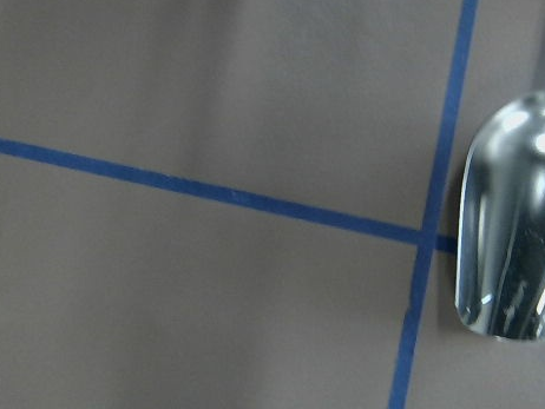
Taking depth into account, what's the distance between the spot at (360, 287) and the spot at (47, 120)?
23.1 cm
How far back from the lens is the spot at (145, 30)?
36.2 cm
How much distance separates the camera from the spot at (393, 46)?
36.2 cm
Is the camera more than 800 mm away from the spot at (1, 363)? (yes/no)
No
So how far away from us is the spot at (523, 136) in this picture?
32.5 cm
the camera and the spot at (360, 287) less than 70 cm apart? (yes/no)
Yes
